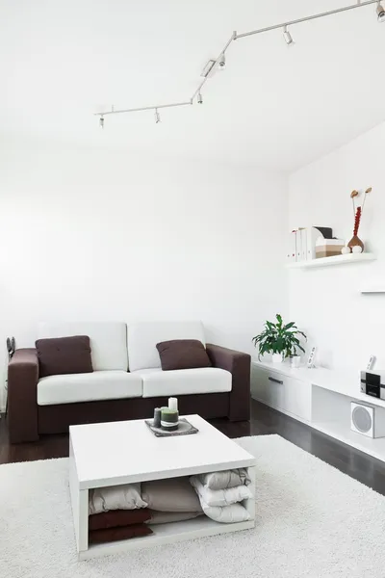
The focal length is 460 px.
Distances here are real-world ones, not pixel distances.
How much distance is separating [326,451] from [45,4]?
11.1ft

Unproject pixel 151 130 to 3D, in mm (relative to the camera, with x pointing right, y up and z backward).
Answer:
(-382, 1480, -4324)

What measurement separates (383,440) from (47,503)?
8.24ft

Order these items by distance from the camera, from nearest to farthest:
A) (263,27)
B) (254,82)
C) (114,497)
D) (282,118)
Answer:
(114,497) → (263,27) → (254,82) → (282,118)

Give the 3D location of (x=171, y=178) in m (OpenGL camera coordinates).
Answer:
(-0.23, 1.23, -5.17)

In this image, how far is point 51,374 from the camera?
4.02 metres

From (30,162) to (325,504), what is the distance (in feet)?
13.2

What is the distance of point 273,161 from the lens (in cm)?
523

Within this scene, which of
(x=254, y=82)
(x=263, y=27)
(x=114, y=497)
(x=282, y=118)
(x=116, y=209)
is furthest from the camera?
(x=116, y=209)

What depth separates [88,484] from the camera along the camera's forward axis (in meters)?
2.01

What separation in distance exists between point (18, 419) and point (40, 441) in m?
0.25

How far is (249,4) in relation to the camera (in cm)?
245

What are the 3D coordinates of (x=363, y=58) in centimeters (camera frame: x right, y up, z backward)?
(110, 149, -298)

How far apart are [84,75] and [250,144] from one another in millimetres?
1993

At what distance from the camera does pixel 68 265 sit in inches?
187

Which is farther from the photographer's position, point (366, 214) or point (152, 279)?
point (152, 279)

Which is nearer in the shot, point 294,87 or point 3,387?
point 294,87

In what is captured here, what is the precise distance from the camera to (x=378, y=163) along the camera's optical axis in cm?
411

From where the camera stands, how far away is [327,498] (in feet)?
8.50

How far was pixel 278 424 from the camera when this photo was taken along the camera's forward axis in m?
4.12

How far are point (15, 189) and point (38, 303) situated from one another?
1163mm

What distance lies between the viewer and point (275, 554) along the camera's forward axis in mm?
2029

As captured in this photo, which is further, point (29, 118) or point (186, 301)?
point (186, 301)
